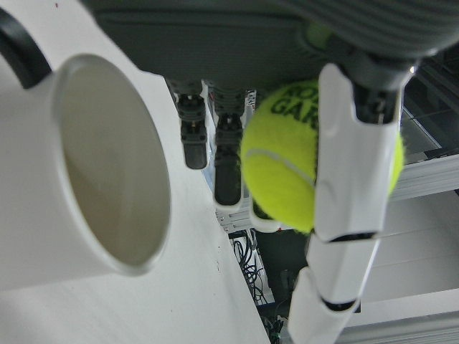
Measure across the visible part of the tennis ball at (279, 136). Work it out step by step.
Real size ≈ 4.1 cm
Endpoints: (276, 219), (281, 88)
Size in the image = √((281 - 276)² + (219 - 88)²) = 131 px
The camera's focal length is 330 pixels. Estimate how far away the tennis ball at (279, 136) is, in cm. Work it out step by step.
Depth = focal length · real size / size in the image = 330 · 4.1 / 131 = 10.3 cm
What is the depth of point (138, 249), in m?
0.15
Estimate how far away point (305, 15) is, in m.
0.06
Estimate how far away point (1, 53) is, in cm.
12.3
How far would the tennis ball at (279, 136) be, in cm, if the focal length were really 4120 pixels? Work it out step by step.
Depth = focal length · real size / size in the image = 4120 · 4.1 / 131 = 128.9 cm
